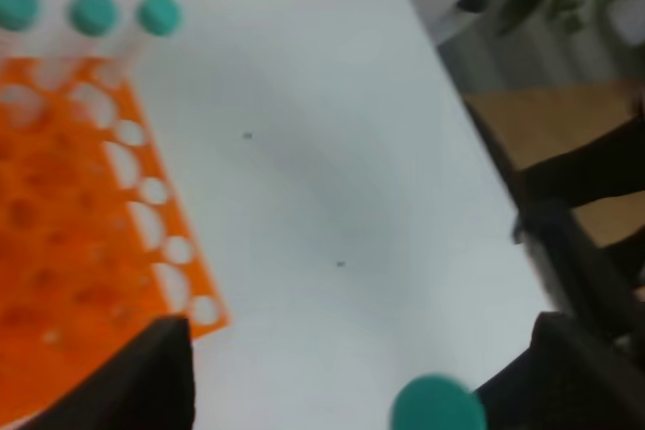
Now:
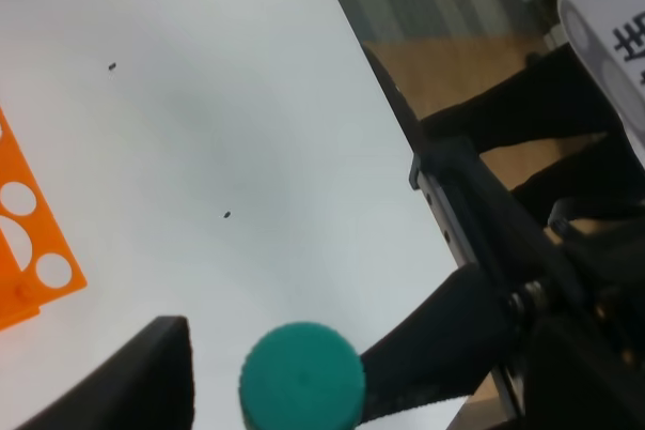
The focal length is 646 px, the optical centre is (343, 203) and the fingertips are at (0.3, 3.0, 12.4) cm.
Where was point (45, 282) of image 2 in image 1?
[198, 320]
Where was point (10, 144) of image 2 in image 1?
[174, 204]
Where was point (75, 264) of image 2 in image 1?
[223, 305]
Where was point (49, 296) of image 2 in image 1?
[201, 332]
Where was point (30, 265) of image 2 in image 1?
[186, 305]
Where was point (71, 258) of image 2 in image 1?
[219, 300]
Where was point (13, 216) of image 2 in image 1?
[175, 264]
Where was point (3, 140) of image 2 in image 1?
[169, 201]
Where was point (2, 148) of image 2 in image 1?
[168, 207]
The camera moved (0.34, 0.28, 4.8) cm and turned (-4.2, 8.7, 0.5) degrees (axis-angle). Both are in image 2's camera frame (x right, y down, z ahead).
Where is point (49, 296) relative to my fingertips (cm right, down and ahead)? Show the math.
Match in image 1: (201, 332)
Lens distortion: small
Without the rotation = (201, 332) rotated by (4.2, -8.7, -0.5) degrees = (97, 290)
Parallax in x = 97 - 49 = 48 px
Pixels from centre = 97 - 343 = -246 px
Depth = (focal length · move right - pixels from centre · move ahead) / parallax = (646 · 0.34 - (-246) · 4.8) / 48 = (219.64 - (-1180.8)) / 48 = 1400.44 / 48 = 29.2 cm
Right of the camera ≈ -13.1 cm
Down from the camera ≈ 4.2 cm
From the fingertips = (right, down, depth) - fingertips = (-13.1, 4.2, 29.2) - (0.3, 3.0, 12.4) = (-13.4, 1.2, 16.8) cm
Between the fingers? no
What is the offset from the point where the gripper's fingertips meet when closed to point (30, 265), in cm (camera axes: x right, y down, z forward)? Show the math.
Match in image 1: (186, 305)
Lens distortion: small
Without the rotation = (186, 305) rotated by (4.2, -8.7, -0.5) degrees = (80, 263)
Parallax in x = 80 - 30 = 50 px
Pixels from centre = 80 - 343 = -263 px
Depth = (focal length · move right - pixels from centre · move ahead) / parallax = (646 · 0.34 - (-263) · 4.8) / 50 = (219.64 - (-1262.4)) / 50 = 1482.04 / 50 = 29.6 cm
Right of the camera = (x - centre x) · depth / focal length = (30 - 343) · 29.6 / 646 = -14.3 cm
Down from the camera = (y - centre y) · depth / focal length = (265 - 203) · 29.6 / 646 = 2.8 cm
From the fingertips = (right, down, depth) - fingertips = (-14.3, 2.8, 29.6) - (0.3, 3.0, 12.4) = (-14.6, -0.2, 17.2) cm
Between the fingers? no
